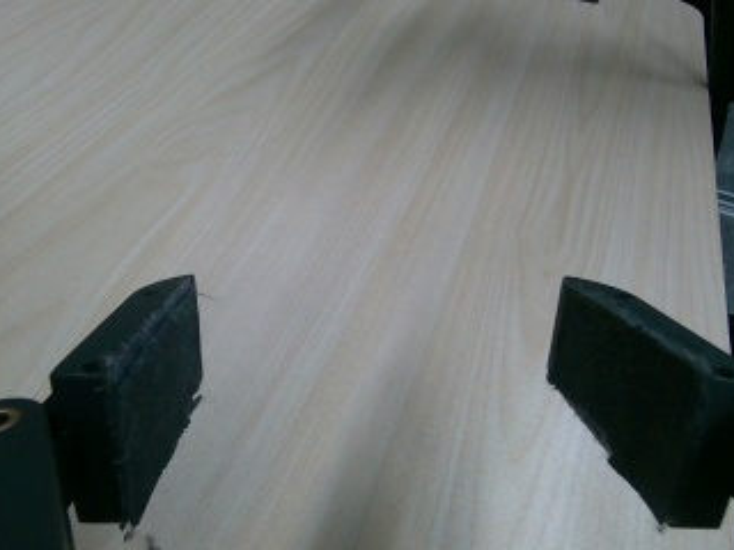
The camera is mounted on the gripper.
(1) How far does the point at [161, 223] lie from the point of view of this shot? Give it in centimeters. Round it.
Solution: 21cm.
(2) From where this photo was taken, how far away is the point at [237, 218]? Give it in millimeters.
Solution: 213mm.
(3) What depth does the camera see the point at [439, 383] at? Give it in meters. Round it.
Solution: 0.18m.
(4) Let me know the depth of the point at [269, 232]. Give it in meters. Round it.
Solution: 0.21m.
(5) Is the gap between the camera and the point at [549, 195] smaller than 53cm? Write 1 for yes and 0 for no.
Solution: 1
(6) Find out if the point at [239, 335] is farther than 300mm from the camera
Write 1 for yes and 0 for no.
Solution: 0
